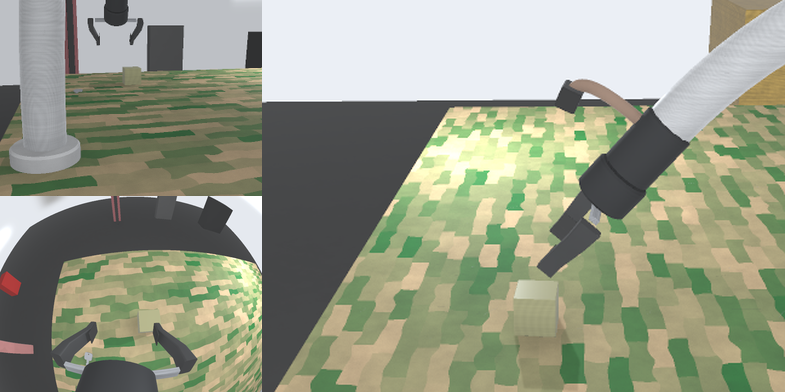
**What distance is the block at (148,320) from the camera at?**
24 centimeters

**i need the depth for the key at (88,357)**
24 centimeters

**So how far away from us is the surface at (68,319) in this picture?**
29 centimeters

